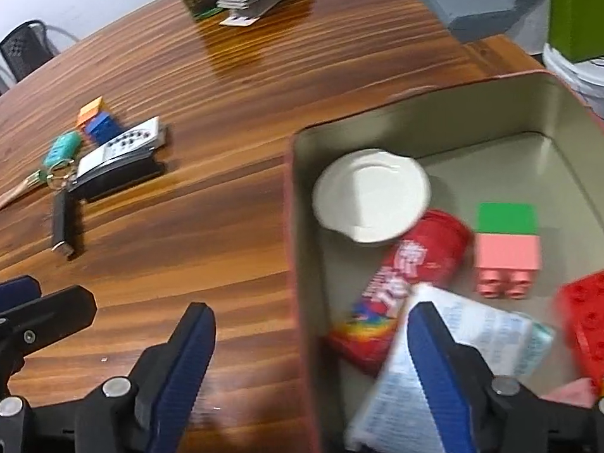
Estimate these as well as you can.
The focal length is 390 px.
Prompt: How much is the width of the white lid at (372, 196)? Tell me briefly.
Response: Roughly 6.7 cm.

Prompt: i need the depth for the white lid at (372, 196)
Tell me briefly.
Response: Roughly 22.5 cm.

